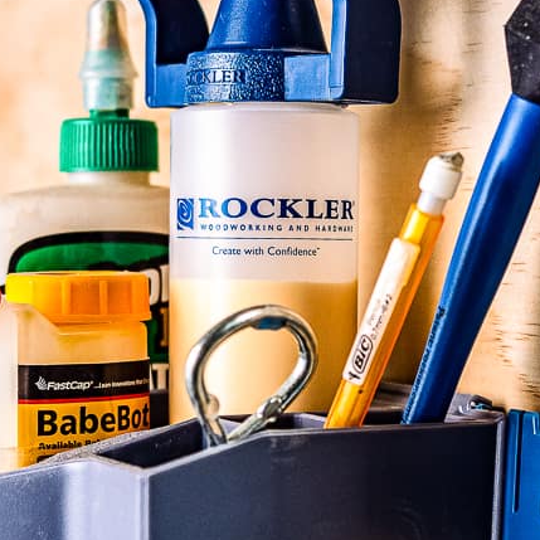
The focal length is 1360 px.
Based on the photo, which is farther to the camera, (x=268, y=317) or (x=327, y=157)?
(x=327, y=157)

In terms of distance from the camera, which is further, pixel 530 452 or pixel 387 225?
pixel 387 225

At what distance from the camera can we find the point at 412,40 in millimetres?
472

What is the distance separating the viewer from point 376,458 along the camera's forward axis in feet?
1.21

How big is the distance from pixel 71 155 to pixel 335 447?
0.75 ft

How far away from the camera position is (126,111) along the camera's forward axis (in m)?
0.54

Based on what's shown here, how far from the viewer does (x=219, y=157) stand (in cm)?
43

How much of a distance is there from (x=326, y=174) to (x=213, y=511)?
5.1 inches

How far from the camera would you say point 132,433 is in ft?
1.29

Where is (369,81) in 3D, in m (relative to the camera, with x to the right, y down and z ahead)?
(0.03, -0.06, 0.42)

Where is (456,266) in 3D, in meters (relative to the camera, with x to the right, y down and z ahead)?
(0.05, 0.00, 0.38)

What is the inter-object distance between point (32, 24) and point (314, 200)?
0.41m

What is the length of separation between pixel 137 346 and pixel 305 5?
0.12 m

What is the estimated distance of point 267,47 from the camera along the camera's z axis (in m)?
0.43

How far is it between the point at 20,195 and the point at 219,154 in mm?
130

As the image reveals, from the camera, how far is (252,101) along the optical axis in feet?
1.39

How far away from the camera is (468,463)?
15.2 inches

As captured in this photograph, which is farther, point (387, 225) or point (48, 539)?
point (387, 225)

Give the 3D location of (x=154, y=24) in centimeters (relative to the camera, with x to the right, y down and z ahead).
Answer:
(-4, -9, 49)

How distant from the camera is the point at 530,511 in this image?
39 cm

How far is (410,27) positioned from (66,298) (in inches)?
6.1
